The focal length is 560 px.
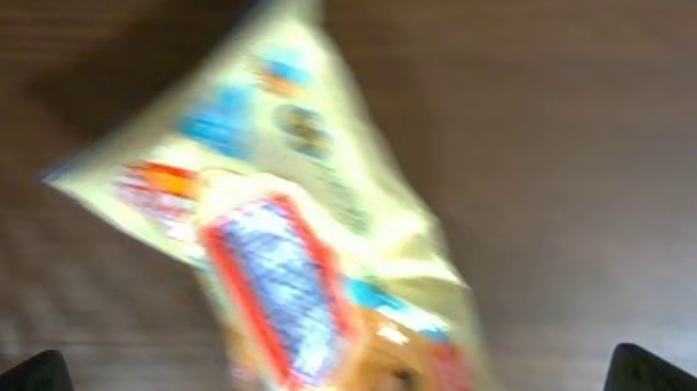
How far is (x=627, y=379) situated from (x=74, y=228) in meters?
0.268

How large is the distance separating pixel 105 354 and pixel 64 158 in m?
0.108

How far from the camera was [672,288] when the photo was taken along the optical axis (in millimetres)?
255

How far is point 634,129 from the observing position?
240mm

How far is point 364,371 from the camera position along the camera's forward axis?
23.1cm

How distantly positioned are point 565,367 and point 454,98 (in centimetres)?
14.1

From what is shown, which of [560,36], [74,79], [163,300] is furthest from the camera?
[163,300]

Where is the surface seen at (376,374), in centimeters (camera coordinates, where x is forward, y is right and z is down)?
(23.2, 1.2, 7.4)

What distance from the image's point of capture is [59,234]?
0.285 meters

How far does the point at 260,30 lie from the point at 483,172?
116 mm

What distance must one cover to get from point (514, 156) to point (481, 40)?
0.175ft

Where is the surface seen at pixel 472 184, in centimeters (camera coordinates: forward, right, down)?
(25.4, 5.6, -0.5)

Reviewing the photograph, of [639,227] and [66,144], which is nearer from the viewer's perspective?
[639,227]

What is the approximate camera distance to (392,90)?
0.811ft

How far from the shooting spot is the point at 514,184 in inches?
9.91

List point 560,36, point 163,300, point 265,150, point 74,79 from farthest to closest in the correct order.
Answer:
point 163,300
point 74,79
point 560,36
point 265,150

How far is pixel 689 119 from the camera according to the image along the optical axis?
0.774 ft

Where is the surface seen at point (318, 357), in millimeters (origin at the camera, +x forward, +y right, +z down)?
(227, -12, 65)

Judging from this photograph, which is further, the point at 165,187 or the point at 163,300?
the point at 163,300

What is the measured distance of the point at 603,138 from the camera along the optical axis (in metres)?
0.242

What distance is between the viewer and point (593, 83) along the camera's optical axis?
9.32 inches

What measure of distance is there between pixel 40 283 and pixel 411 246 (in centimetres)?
20.0

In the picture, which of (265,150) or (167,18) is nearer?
(265,150)
